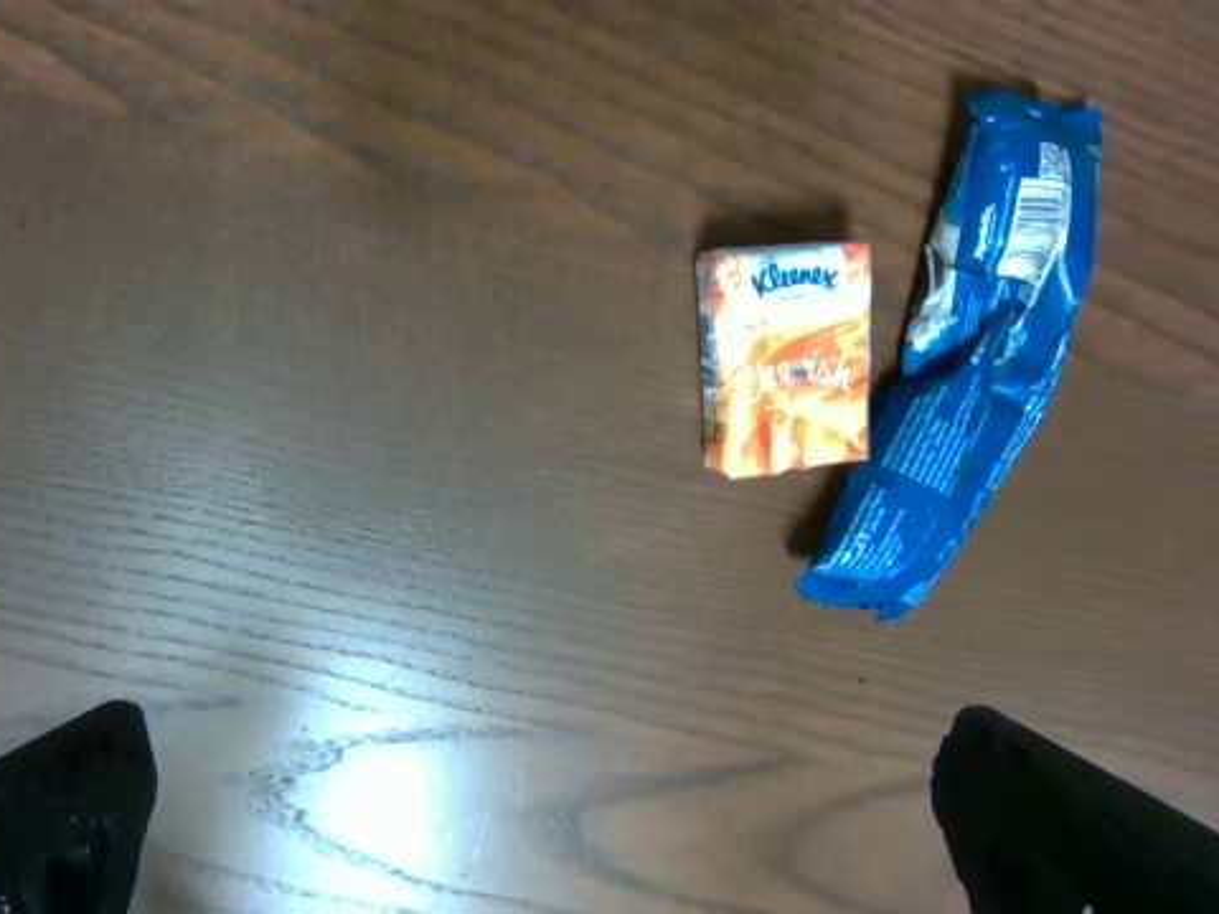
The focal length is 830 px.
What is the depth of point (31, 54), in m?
0.231
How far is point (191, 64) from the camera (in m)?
0.239
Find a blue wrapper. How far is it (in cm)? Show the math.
Location: (1017, 229)
Endpoints: (878, 618), (1063, 104)
Size in pixels = √((1063 − 878)² + (618 − 104)²) = 546 px
Actual size ≈ 19.3 cm
Depth = focal length × actual size ÷ size in pixels = 830 × 19.3 ÷ 546 = 29.3 cm
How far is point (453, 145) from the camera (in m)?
0.259
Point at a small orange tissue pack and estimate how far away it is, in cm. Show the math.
Location: (783, 295)
Endpoints: (782, 247), (791, 468)
Size in pixels = √((791 − 782)² + (468 − 247)²) = 221 px
Actual size ≈ 7.2 cm
Depth = focal length × actual size ÷ size in pixels = 830 × 7.2 ÷ 221 = 27.0 cm
